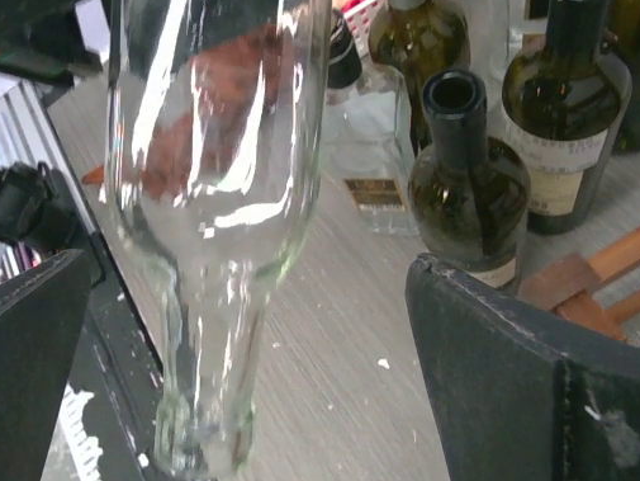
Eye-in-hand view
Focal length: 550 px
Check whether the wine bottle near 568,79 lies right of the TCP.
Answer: Yes
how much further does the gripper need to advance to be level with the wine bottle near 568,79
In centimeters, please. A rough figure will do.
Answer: 18 centimeters from the fingertips.
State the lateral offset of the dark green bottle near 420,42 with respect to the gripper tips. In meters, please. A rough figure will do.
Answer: About 0.12 meters to the right, I think.
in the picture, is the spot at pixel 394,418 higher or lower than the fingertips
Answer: In the picture, the spot at pixel 394,418 appears lower than the fingertips.
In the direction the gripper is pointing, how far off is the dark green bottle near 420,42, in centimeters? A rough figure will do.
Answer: Looks like 26 centimeters.
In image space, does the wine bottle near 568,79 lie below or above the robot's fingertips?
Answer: In the frame, the wine bottle near 568,79 is above the robot's fingertips.
